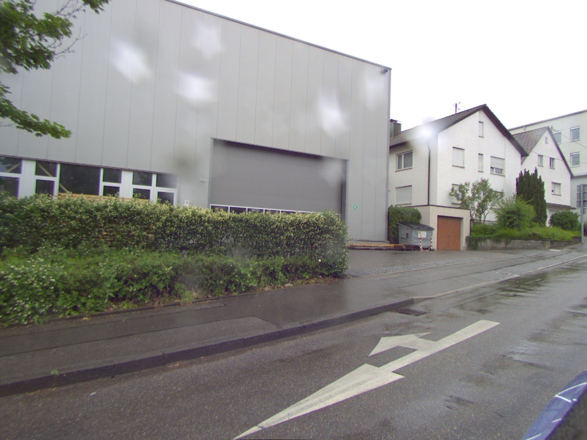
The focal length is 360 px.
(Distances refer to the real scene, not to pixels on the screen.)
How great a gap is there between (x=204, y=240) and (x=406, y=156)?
25.8m

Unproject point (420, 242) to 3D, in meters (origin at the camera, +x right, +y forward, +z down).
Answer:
(7.43, 21.76, 1.30)

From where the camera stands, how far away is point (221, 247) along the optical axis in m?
7.89

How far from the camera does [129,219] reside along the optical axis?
710 centimetres

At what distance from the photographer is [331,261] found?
8.89 metres

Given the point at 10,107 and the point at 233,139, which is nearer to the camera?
the point at 10,107

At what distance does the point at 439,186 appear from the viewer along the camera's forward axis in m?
27.0

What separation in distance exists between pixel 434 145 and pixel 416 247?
1025 cm

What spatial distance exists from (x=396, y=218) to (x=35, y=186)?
18636 mm

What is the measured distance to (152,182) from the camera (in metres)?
16.2

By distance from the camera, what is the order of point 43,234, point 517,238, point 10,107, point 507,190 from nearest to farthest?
point 10,107 → point 43,234 → point 517,238 → point 507,190

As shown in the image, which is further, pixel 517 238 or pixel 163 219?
pixel 517 238

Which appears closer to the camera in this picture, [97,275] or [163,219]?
[97,275]

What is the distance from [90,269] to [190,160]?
11945mm

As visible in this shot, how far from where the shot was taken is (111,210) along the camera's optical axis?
271 inches

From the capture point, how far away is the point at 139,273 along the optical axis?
19.3 ft

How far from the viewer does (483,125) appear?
30.0m

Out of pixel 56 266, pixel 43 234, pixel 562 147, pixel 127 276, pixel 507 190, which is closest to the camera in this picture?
pixel 56 266

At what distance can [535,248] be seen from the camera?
20.4 metres

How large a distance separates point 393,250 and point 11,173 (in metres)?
17.3

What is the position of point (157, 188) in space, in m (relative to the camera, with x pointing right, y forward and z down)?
(-6.21, 16.30, -1.38)

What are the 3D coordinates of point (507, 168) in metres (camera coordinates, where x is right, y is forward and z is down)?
(17.76, 31.23, -4.12)

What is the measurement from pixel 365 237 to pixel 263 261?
48.8ft
